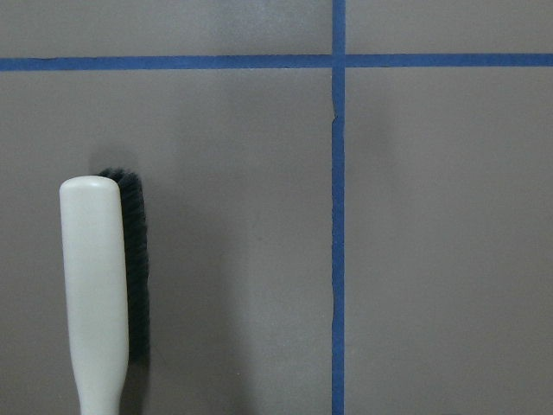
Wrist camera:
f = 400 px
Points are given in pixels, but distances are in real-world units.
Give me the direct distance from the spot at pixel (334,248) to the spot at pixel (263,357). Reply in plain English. Looks like 10.5 cm.
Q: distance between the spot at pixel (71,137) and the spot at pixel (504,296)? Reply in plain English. Straight line: 36.6 cm.
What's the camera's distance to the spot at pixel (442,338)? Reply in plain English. Roughly 32.3 cm from the viewpoint.
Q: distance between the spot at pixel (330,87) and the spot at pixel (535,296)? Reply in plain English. I'd say 23.5 cm.
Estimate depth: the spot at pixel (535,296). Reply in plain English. Somewhere near 32.1 cm.
